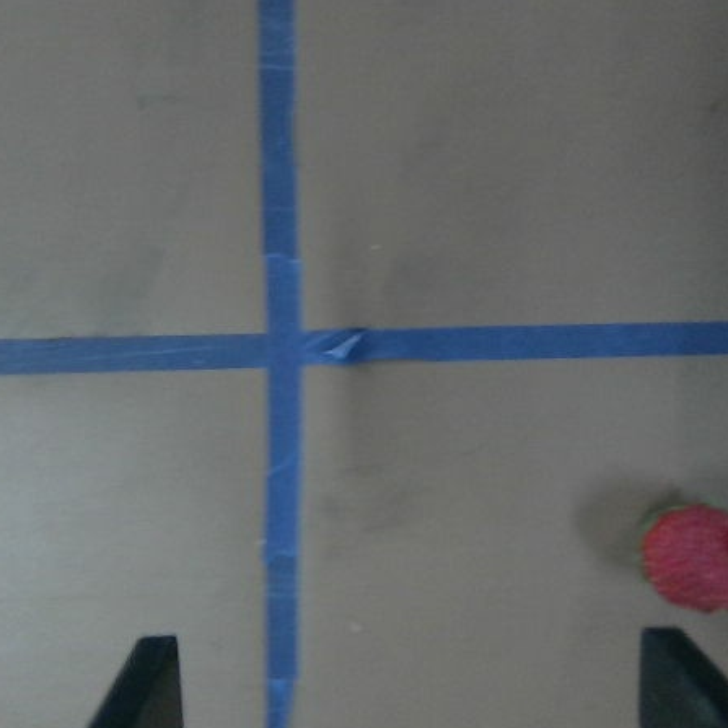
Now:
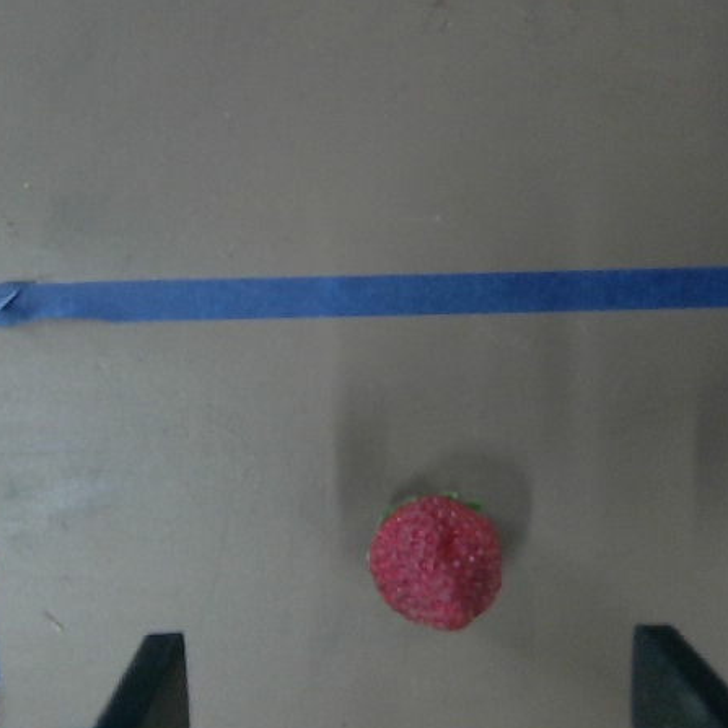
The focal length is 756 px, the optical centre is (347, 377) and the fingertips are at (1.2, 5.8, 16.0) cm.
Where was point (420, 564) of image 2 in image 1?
[710, 558]
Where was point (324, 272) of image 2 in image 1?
[609, 320]
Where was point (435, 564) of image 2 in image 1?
[725, 557]
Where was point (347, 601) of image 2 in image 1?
[606, 595]
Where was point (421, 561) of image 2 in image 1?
[709, 555]
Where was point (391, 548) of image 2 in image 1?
[672, 546]
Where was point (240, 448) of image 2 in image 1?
[528, 467]
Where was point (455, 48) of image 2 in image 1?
[726, 142]
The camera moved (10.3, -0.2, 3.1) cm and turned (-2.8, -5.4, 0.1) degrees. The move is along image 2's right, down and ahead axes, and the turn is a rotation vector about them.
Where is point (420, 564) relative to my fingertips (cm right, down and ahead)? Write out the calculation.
Match in image 1: (710, 558)
Lens distortion: small
Without the rotation = (710, 558) rotated by (2.8, 5.4, -0.1) degrees = (798, 527)
Shift in x = 798 − 420 = 378 px
Pixels from centre = 798 − 347 = 451 px
Depth = (focal length × move right − pixels from centre × move ahead) ÷ shift = (756 × 10.3 − 451 × 3.1) ÷ 378 = (7786.8 − 1398.1) ÷ 378 = 6388.7 ÷ 378 = 16.9 cm
Right of the camera = (x − centre x) × depth ÷ focal length = (420 − 347) × 16.9 ÷ 756 = 1.6 cm
Down from the camera = (y − centre y) × depth ÷ focal length = (564 − 377) × 16.9 ÷ 756 = 4.2 cm
Offset = (right, down, depth) − fingertips = (1.6, 4.2, 16.9) − (1.2, 5.8, 16.0) = (0.4, -1.6, 0.9) cm
Would the fingertips close on that exact spot? maybe
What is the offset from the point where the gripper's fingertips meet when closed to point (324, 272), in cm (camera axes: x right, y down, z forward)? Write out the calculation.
Match in image 1: (609, 320)
Lens distortion: small
Without the rotation = (609, 320) rotated by (2.8, 5.4, -0.1) degrees = (693, 279)
Shift in x = 693 − 324 = 369 px
Pixels from centre = 693 − 347 = 346 px
Depth = (focal length × move right − pixels from centre × move ahead) ÷ shift = (756 × 10.3 − 346 × 3.1) ÷ 369 = (7786.8 − 1072.6) ÷ 369 = 6714.2 ÷ 369 = 18.2 cm
Right of the camera = (x − centre x) × depth ÷ focal length = (324 − 347) × 18.2 ÷ 756 = -0.6 cm
Down from the camera = (y − centre y) × depth ÷ focal length = (272 − 377) × 18.2 ÷ 756 = -2.5 cm
Offset = (right, down, depth) − fingertips = (-0.6, -2.5, 18.2) − (1.2, 5.8, 16.0) = (-1.8, -8.3, 2.2) cm
Would the fingertips close on that exact spot? no
